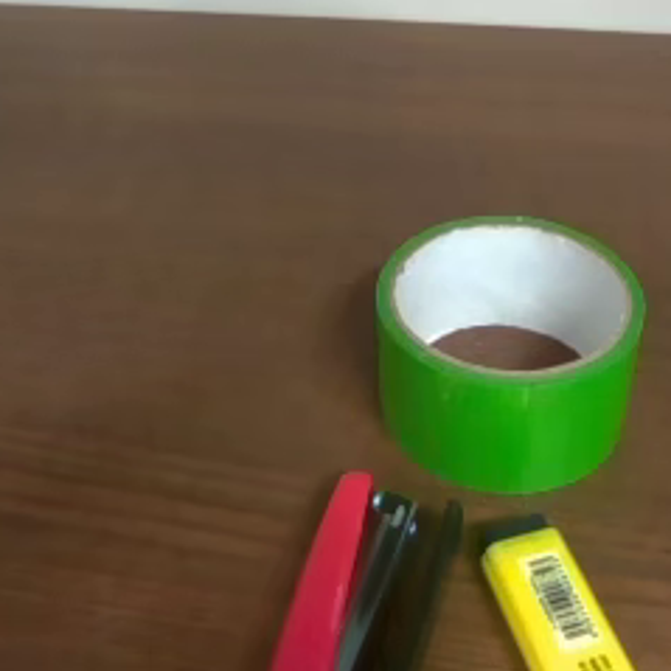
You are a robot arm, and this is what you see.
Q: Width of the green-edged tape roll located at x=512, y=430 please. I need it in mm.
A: 80 mm.
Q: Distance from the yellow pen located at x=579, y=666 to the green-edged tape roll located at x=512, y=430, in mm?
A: 69 mm.
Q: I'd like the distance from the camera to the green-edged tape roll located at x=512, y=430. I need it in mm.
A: 279 mm.
